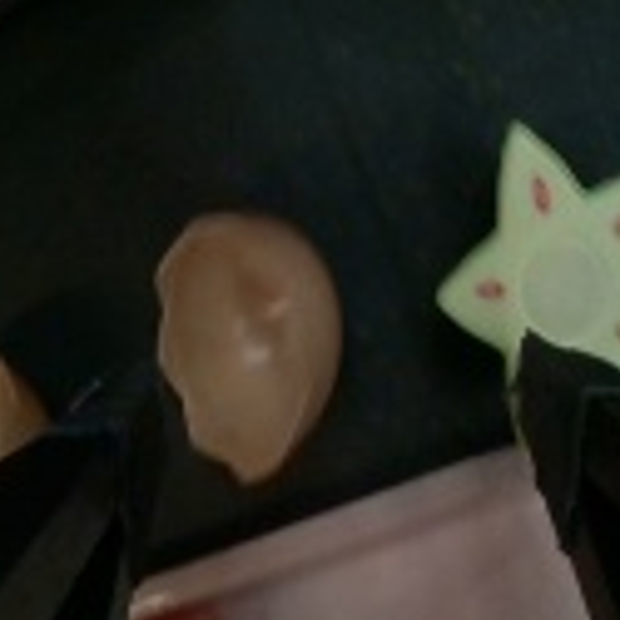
depth to the spot at (602, 151)	0.223 m.
depth to the spot at (458, 354)	0.225 m.
depth to the spot at (558, 587)	0.216 m.
depth to the spot at (324, 443)	0.229 m.
the spot at (602, 151) distance from the spot at (324, 443)	0.102 m.
distance the spot at (558, 587) to the spot at (458, 354)	0.055 m.
